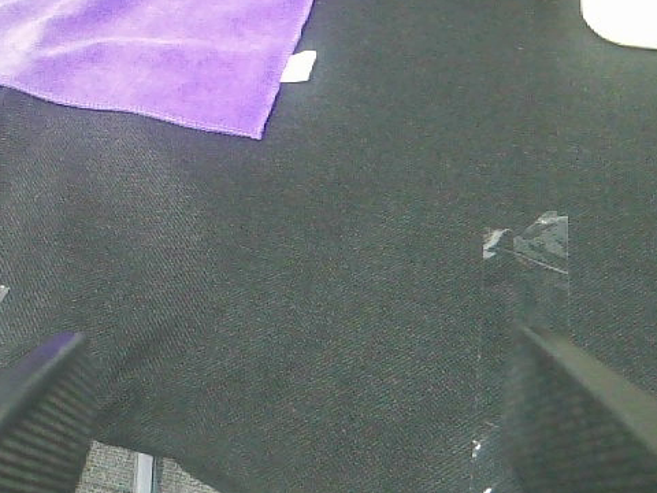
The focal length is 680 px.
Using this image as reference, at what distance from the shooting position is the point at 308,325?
348 mm

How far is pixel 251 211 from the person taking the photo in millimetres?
382

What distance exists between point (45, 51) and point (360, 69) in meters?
0.210

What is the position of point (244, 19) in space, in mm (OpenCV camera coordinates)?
(-57, -155, 457)

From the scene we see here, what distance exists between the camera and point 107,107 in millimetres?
419

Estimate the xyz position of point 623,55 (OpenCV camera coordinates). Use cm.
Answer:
(18.6, -12.1, 43.9)

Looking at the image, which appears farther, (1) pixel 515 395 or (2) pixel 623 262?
(2) pixel 623 262

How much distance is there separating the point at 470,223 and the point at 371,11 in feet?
0.580

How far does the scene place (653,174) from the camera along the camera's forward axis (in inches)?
15.47

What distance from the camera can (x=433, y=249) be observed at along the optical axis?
0.370 metres

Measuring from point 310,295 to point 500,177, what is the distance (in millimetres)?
130

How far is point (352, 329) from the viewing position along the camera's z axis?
1.138 ft

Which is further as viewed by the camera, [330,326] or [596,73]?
[596,73]

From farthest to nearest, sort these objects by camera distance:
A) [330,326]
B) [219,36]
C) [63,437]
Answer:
[219,36], [330,326], [63,437]

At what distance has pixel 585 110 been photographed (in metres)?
0.417

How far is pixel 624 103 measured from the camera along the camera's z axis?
1.375ft

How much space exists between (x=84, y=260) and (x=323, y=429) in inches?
6.14

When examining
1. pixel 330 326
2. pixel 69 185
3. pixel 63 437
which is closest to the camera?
pixel 63 437

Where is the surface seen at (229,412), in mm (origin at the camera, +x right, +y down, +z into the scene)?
(-47, 78, 327)

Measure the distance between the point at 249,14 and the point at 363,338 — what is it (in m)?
0.246

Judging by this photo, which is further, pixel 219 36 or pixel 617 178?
pixel 219 36

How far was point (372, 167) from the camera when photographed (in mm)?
396

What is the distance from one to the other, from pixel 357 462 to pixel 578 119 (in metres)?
0.239
